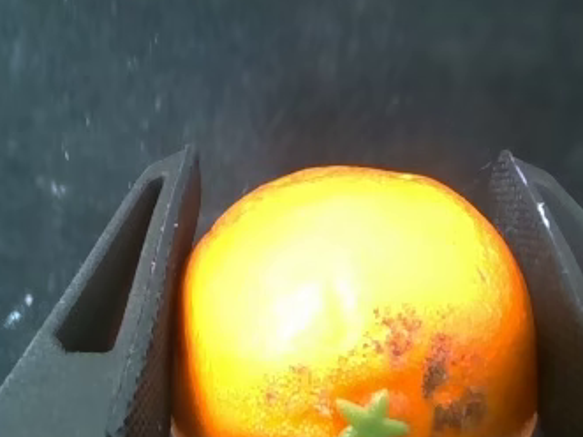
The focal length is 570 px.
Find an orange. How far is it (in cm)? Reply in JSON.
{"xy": [353, 395], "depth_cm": 8.3}
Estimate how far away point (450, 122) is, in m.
0.156
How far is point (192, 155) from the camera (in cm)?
12.7
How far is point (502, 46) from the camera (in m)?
0.154
